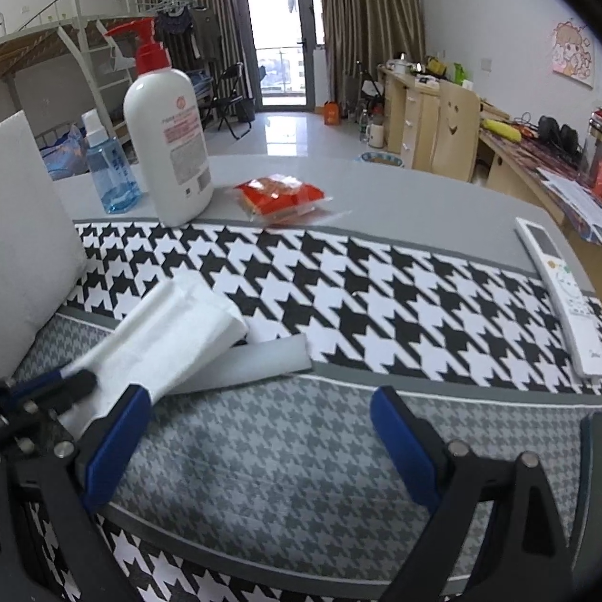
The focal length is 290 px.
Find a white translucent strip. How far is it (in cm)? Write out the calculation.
Location: (273, 358)
Edge pixels: (234, 347), (242, 383)
Size in pixels = √((242 - 234)² + (383 - 347)²) = 37 px
Real size ≈ 2.1 cm
Distance = focal length × real size / size in pixels = 290 × 2.1 / 37 = 16.5 cm
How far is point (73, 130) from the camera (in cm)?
115.9
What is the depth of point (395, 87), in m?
1.567
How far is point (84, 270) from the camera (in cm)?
23.9
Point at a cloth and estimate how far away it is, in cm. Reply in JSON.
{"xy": [181, 325], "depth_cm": 15.8}
